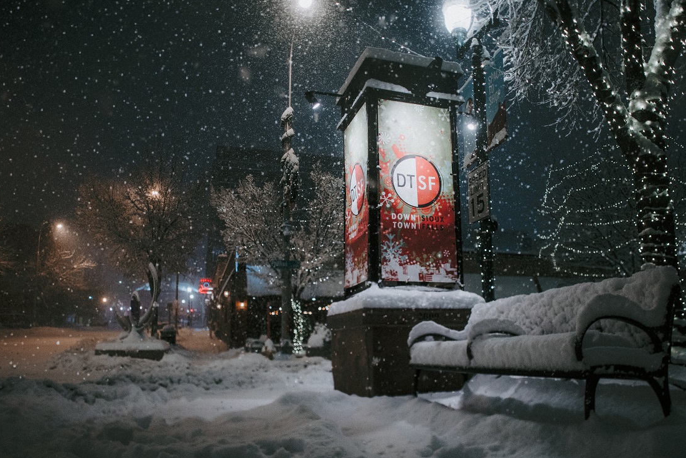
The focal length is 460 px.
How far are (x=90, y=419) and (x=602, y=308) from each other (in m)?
4.99

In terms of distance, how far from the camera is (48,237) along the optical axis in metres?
40.8

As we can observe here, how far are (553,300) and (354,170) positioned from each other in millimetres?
4362

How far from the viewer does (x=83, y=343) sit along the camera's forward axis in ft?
59.7

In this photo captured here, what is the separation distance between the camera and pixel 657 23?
6.60 metres

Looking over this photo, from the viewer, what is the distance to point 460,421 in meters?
3.83

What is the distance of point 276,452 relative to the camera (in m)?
3.36

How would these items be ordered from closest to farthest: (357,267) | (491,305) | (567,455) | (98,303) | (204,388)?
(567,455) → (491,305) → (357,267) → (204,388) → (98,303)

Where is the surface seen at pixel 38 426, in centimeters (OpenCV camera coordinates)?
(-278, 180, 410)

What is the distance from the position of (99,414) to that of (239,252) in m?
19.6

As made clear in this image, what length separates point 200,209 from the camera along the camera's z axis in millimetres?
29352

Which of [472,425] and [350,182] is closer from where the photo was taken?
[472,425]

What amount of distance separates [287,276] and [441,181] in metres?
11.4

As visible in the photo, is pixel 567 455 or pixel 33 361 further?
pixel 33 361

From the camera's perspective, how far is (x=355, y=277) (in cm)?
748

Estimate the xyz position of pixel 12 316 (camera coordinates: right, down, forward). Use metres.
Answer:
(-29.16, 7.76, 39.79)

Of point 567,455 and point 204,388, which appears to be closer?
point 567,455

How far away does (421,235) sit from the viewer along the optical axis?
6.95 meters

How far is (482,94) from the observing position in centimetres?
791

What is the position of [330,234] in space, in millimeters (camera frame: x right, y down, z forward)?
(-662, 310, 24632)

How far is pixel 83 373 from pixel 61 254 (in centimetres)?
2751

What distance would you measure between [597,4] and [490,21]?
8.48ft

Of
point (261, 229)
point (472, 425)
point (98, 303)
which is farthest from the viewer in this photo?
point (98, 303)
